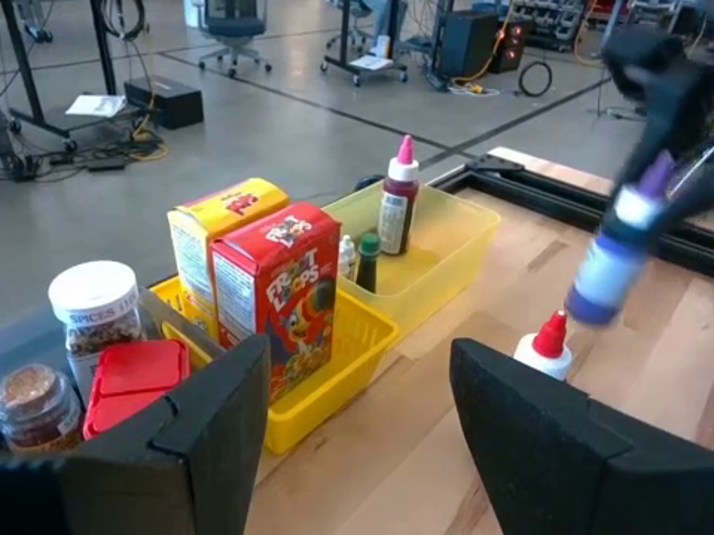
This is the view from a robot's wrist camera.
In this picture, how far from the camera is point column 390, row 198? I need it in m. 0.47
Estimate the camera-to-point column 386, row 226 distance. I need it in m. 0.49
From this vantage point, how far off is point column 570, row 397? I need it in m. 0.08
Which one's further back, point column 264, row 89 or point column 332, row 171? point column 264, row 89
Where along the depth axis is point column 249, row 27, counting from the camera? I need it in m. 3.86
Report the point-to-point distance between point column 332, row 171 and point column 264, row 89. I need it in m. 1.61
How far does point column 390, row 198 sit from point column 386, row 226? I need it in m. 0.03
